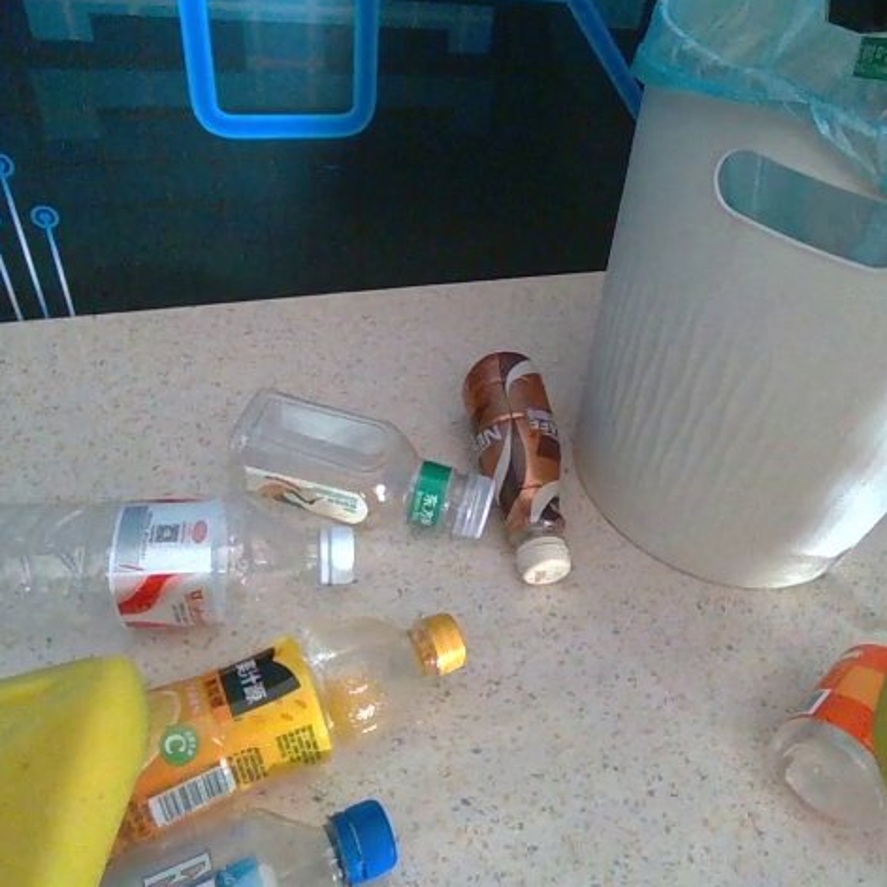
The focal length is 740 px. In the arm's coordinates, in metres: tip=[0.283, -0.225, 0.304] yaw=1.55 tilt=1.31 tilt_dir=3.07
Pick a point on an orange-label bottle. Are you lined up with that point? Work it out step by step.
Orange-label bottle: pixel (253, 709)
Spot straight below the gripper: below the picture
Error right in the picture ≈ -0.070 m
Error up in the picture ≈ 0.110 m
Picture right, in the arm's axes = (cos(yaw), sin(yaw)) = (cos(1.55), sin(1.55)) = (0.021, 1.000)
Picture up, in the arm's axes = (-sin(yaw), cos(yaw)) = (-1.000, 0.021)
Move = error right × picture right + error up × picture up = -0.070 × (0.021, 1.000) + 0.110 × (-1.000, 0.021) = (-0.111, -0.068) m
Goal = tip + move = (0.283, -0.225) + (-0.111, -0.068) = (0.172, -0.293) m
Length of the move = √((-0.111)² + (-0.068)²) = 0.130 m
Lined up (within 0.02 m)? 0.130 ≥ 0.02, so no
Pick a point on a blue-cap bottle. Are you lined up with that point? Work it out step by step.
Blue-cap bottle: pixel (300, 854)
Spot straight below the gripper: below the picture
Error right in the picture ≈ -0.039 m
Error up in the picture ≈ 0.058 m
Picture right, in the arm's axes = (cos(yaw), sin(yaw)) = (cos(1.55), sin(1.55)) = (0.021, 1.000)
Picture up, in the arm's axes = (-sin(yaw), cos(yaw)) = (-1.000, 0.021)
Move = error right × picture right + error up × picture up = -0.039 × (0.021, 1.000) + 0.058 × (-1.000, 0.021) = (-0.059, -0.038) m
Goal = tip + move = (0.283, -0.225) + (-0.059, -0.038) = (0.224, -0.263) m
Length of the move = √((-0.059)² + (-0.038)²) = 0.070 m
Lined up (within 0.02 m)? 0.070 ≥ 0.02, so no
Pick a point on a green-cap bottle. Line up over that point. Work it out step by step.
Green-cap bottle: pixel (349, 464)
Spot straight below the gripper: below the picture
Error right in the picture ≈ -0.054 m
Error up in the picture ≈ 0.272 m
Picture right, in the arm's axes = (cos(yaw), sin(yaw)) = (cos(1.55), sin(1.55)) = (0.021, 1.000)
Picture up, in the arm's axes = (-sin(yaw), cos(yaw)) = (-1.000, 0.021)
Move = error right × picture right + error up × picture up = -0.054 × (0.021, 1.000) + 0.272 × (-1.000, 0.021) = (-0.273, -0.048) m
Goal = tip + move = (0.283, -0.225) + (-0.273, -0.048) = (0.010, -0.273) m
Length of the move = √((-0.273)² + (-0.048)²) = 0.277 m
Lined up before the move (within 0.02 m)? 0.277 ≥ 0.02, so no
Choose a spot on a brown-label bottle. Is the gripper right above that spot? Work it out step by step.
Brown-label bottle: pixel (513, 435)
Spot straight below the gripper: below the picture
Error right in the picture ≈ 0.048 m
Error up in the picture ≈ 0.313 m
Picture right, in the arm's axes = (cos(yaw), sin(yaw)) = (cos(1.55), sin(1.55)) = (0.021, 1.000)
Picture up, in the arm's axes = (-sin(yaw), cos(yaw)) = (-1.000, 0.021)
Move = error right × picture right + error up × picture up = 0.048 × (0.021, 1.000) + 0.313 × (-1.000, 0.021) = (-0.312, 0.055) m
Goal = tip + move = (0.283, -0.225) + (-0.312, 0.055) = (-0.029, -0.170) m
Length of the move = √((-0.312)² + 0.055²) = 0.317 m
Lined up (within 0.02 m)? 0.317 ≥ 0.02, so no
